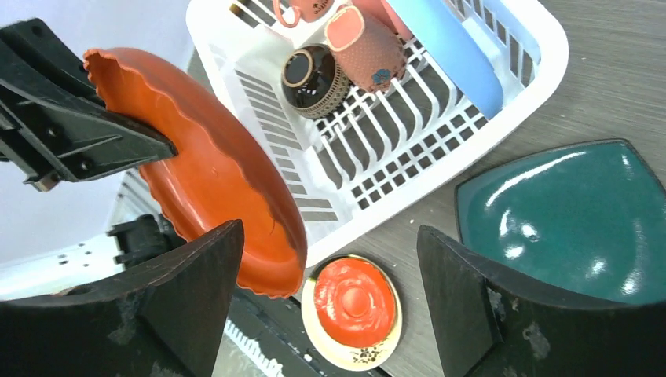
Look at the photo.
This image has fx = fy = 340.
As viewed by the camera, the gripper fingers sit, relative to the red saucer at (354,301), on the left.
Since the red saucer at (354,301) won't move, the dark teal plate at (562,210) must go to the left in the image to meet it.
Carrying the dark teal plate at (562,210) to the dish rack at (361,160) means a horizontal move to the left in the frame.
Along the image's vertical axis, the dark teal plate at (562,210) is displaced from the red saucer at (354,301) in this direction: up.
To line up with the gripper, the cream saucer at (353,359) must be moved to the left in this image.
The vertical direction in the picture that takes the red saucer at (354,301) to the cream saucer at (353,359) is down.
